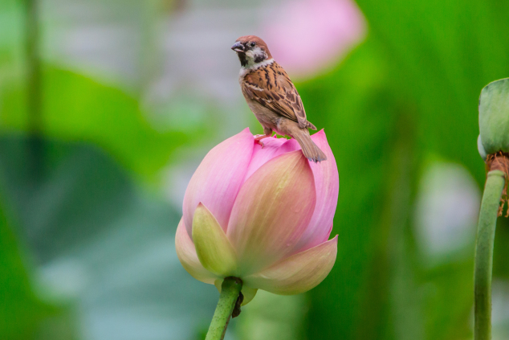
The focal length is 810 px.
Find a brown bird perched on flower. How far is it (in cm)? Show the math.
Pixel: (274, 96)
Edge pixels: (239, 38), (313, 160)
Size in pixels = sqrt((313 - 239)**2 + (160 - 38)**2) = 143 px
True size ~ 12.3 cm
Distance = focal length * true size / size in pixels = 810 * 12.3 / 143 = 69.7 cm
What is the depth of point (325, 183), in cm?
64.6
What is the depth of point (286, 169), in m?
0.640
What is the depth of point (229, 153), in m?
0.657
